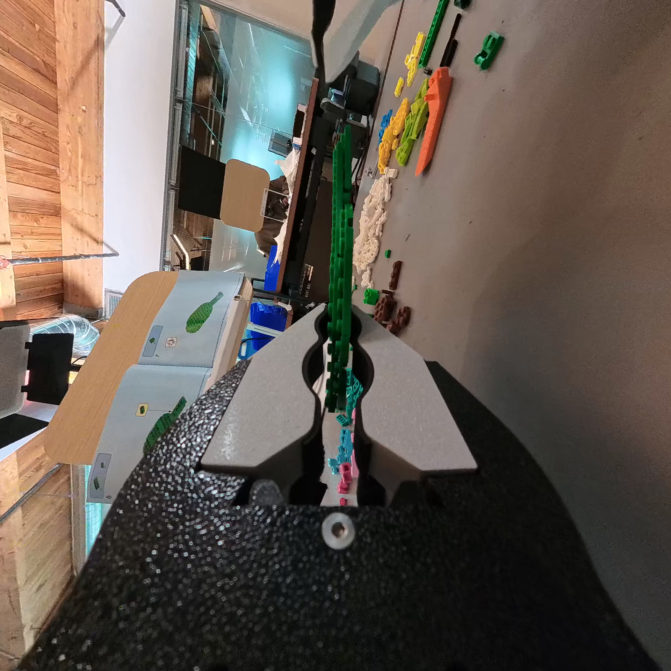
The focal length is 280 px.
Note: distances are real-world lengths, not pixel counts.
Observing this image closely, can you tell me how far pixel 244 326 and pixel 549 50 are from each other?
1.480 ft

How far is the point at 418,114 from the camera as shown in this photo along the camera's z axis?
244 millimetres

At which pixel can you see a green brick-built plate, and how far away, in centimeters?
(341, 232), 11.7 centimeters

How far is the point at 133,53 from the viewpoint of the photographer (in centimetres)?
297.7

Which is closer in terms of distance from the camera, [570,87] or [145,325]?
[570,87]

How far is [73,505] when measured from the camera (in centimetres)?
413.5

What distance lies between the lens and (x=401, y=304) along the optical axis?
0.222 m

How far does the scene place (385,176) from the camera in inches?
12.45

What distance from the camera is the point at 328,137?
1.586 m

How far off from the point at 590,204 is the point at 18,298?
4.392 meters

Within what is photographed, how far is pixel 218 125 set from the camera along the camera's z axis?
3.392 metres

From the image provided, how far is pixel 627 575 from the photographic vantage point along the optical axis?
66 mm

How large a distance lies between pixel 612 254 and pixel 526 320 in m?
0.031

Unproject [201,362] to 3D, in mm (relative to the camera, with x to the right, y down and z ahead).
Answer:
(-206, 41, 433)

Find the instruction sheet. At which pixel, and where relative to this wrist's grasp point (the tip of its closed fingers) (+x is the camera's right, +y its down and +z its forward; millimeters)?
(196, 319), offset (-233, -11, 318)

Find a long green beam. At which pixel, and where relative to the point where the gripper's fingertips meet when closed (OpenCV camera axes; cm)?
(434, 33), offset (8.9, -25.8, 10.2)

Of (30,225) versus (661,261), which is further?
(30,225)

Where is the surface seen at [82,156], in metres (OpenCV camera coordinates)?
(-2.790, -1.976, 3.106)

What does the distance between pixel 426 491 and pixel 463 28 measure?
0.307 m

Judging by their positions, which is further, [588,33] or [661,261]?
[588,33]
